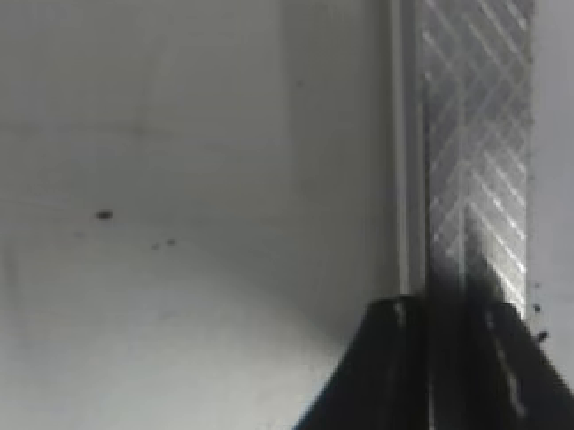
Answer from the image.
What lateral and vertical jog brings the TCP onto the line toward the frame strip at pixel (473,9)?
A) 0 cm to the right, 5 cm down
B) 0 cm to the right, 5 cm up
B
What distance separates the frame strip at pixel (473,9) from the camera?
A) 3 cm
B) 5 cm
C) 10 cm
C
